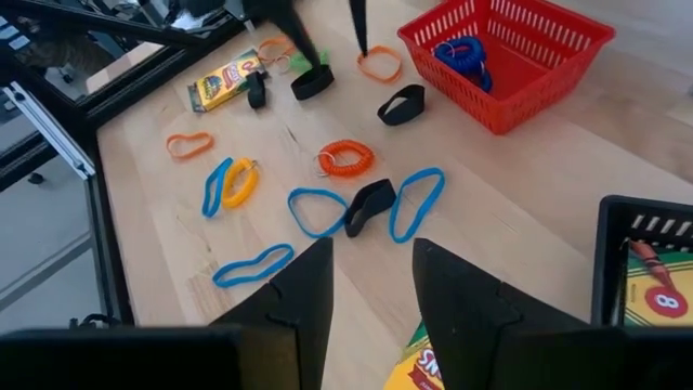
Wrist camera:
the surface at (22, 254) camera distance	179.2 centimetres.
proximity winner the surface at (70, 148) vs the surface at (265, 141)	The surface at (265, 141).
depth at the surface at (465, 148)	32.3 centimetres.
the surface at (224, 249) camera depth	34.4 centimetres.
